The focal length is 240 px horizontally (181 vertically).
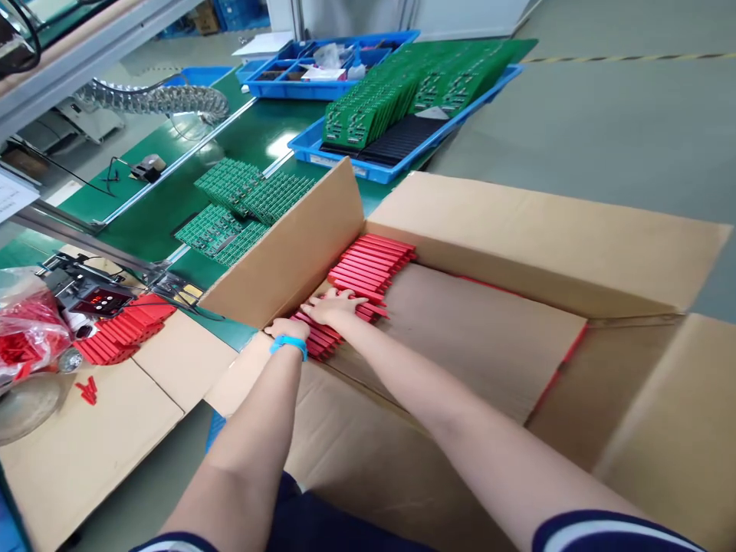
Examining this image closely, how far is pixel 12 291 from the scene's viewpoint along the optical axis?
14.46 inches

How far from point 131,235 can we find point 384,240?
1.027 m

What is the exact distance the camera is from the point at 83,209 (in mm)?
618

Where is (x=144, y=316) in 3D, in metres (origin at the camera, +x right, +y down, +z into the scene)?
(-0.550, 0.150, 0.456)

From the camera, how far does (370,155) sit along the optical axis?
2.496 ft

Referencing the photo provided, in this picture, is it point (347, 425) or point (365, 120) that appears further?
point (365, 120)

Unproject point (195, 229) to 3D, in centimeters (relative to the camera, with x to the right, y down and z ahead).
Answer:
(-40.4, -15.7, 48.7)

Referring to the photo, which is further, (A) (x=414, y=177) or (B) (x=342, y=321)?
(A) (x=414, y=177)

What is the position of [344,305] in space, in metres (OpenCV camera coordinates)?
(-0.042, 0.073, 0.475)

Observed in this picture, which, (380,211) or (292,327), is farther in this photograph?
(380,211)

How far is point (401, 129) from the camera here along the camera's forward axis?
31.80 inches

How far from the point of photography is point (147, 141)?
877 mm

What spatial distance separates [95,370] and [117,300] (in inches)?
10.20

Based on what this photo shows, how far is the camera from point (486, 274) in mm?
616

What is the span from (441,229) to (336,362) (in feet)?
1.381

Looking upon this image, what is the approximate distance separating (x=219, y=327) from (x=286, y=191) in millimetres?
492

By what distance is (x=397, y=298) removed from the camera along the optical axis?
2.095ft

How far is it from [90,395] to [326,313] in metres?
0.667

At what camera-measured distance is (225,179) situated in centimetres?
56.5

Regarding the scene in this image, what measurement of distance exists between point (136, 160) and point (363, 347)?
147.2 centimetres

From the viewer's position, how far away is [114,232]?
0.658 metres
